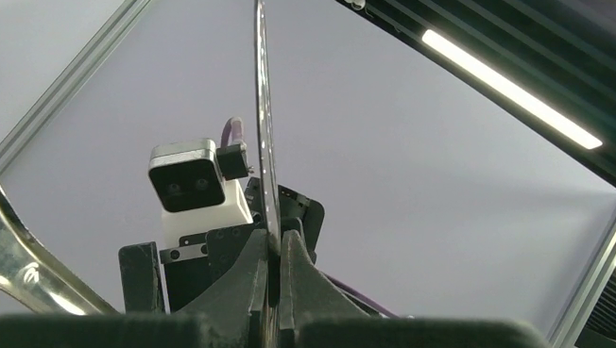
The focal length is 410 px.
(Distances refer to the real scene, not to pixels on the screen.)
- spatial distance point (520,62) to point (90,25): 2.559 m
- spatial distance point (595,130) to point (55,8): 2.972 m
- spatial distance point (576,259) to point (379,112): 0.486 m
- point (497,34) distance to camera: 2.598 m
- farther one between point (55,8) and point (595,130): Point (595,130)
